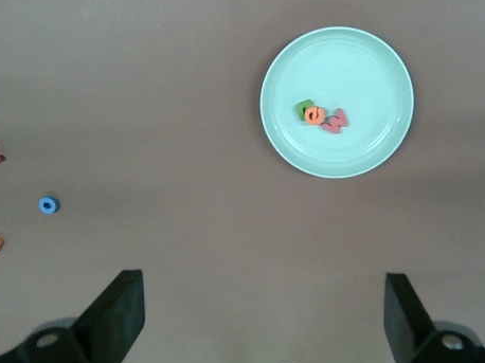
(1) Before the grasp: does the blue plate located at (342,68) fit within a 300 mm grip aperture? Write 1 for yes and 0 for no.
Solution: 1
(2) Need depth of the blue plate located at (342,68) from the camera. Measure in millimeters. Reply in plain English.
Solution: Close to 536 mm.
